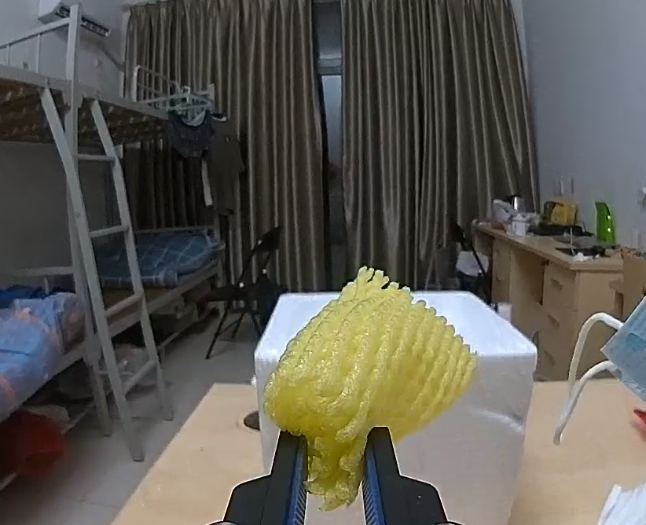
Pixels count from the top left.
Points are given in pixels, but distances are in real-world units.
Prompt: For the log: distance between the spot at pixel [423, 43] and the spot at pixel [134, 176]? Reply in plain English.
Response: The vector from the spot at pixel [423, 43] to the spot at pixel [134, 176] has a length of 258.0 cm.

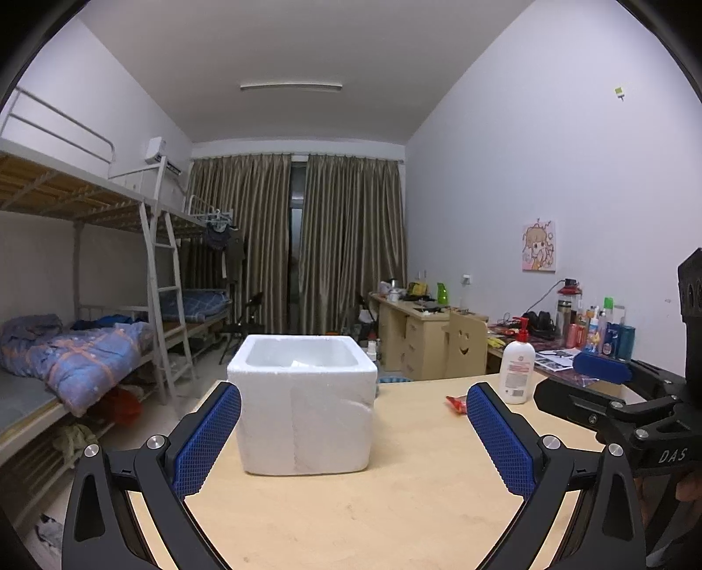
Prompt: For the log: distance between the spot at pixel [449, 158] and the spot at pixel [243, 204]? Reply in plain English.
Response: The vector from the spot at pixel [449, 158] to the spot at pixel [243, 204] has a length of 276.2 cm.

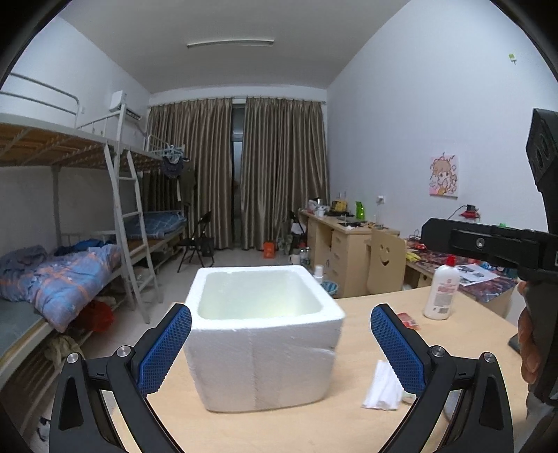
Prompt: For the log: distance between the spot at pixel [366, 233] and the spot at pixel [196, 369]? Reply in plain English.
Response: The vector from the spot at pixel [366, 233] to the spot at pixel [196, 369] has a length of 169.7 cm.

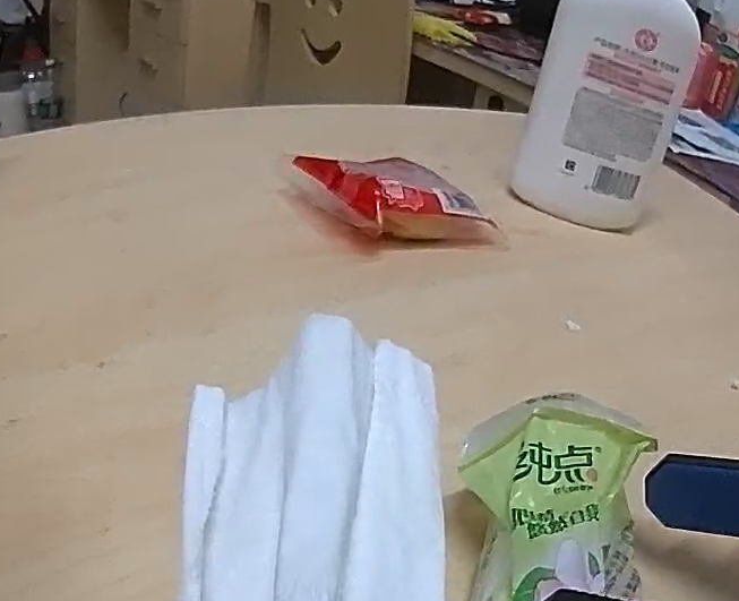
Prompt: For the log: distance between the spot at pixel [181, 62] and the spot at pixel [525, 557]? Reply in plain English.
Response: The vector from the spot at pixel [181, 62] to the spot at pixel [525, 557] has a length of 155.1 cm.

